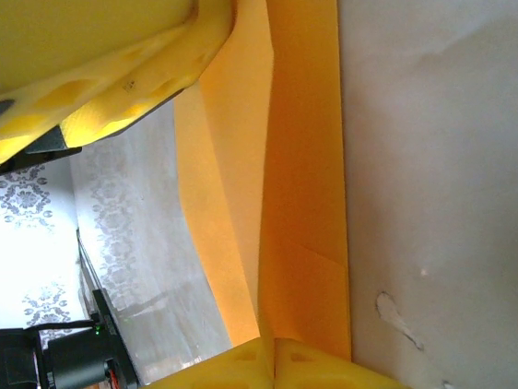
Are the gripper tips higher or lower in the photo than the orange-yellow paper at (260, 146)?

lower

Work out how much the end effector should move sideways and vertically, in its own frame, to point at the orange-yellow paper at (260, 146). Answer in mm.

left: 4, then up: 49

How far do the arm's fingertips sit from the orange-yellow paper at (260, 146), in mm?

54

